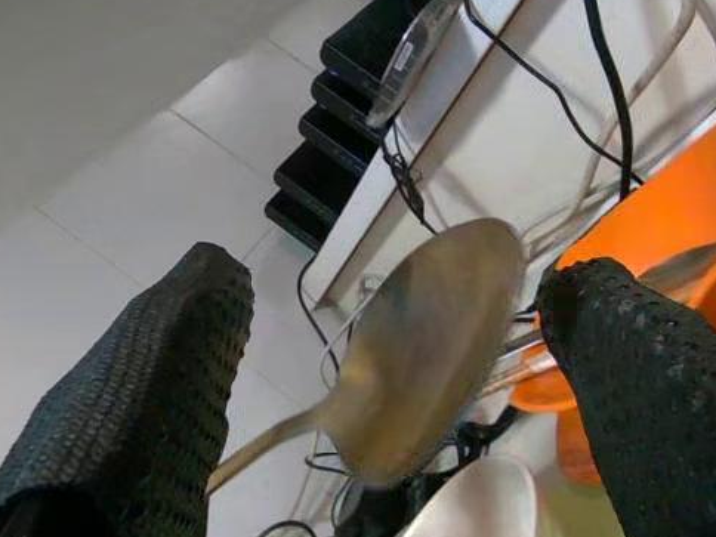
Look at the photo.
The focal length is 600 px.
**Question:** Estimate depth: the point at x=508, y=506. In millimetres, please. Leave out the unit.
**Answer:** 304

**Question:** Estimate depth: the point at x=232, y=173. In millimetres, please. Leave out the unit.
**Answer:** 952

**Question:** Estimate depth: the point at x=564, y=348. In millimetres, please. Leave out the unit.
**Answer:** 95

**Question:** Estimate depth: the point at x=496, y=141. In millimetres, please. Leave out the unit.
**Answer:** 533

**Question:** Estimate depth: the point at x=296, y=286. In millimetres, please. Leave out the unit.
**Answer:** 902

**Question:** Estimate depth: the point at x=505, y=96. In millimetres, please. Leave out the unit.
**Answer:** 494

